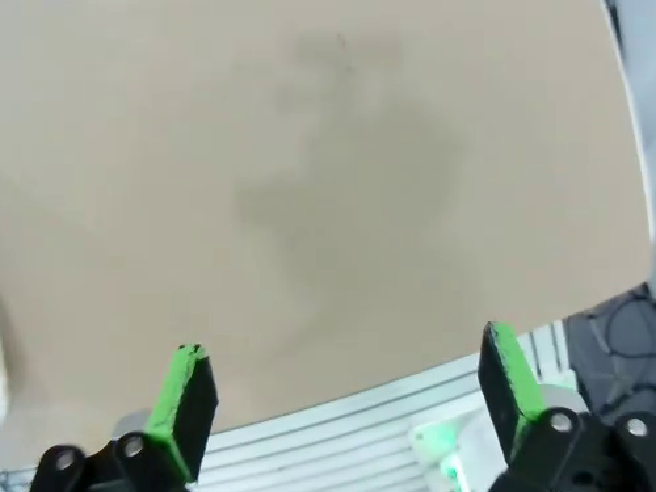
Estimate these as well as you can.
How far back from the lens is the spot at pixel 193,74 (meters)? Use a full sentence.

The range from the camera to the spot at pixel 193,74 is 0.343 meters.

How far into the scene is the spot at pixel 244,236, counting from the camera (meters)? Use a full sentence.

The z-distance from the camera to the spot at pixel 244,236 is 0.378 meters.

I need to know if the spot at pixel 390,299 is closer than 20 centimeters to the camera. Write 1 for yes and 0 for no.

0

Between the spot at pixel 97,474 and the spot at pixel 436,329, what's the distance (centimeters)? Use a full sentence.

The spot at pixel 436,329 lies at a distance from the spot at pixel 97,474 of about 34.7 centimeters.

